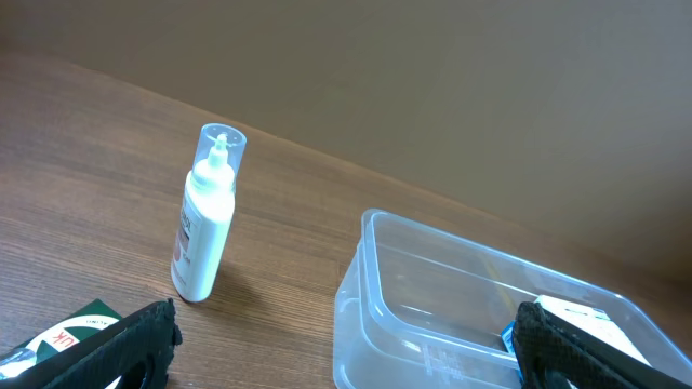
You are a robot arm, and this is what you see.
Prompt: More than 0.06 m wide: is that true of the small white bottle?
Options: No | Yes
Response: No

